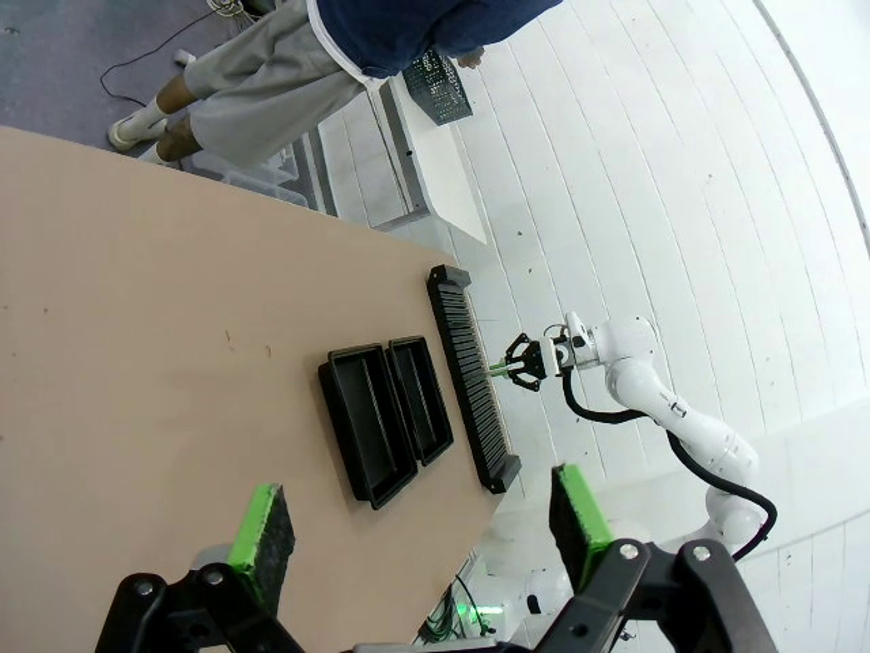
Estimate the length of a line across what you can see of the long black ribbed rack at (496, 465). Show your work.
Real size ≈ 48.0 cm
Edges: (443, 265), (505, 490)
Size in the image = sqrt((505 - 443)^2 + (490 - 265)^2) = 233 px
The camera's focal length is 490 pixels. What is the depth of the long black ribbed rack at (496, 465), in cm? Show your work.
Depth = focal length * real size / size in the image = 490 * 48.0 / 233 = 100.9 cm
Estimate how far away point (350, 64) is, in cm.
103.8
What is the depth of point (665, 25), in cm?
177.6
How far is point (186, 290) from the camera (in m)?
0.402
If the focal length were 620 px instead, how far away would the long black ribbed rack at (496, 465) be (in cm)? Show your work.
Depth = focal length * real size / size in the image = 620 * 48.0 / 233 = 127.7 cm
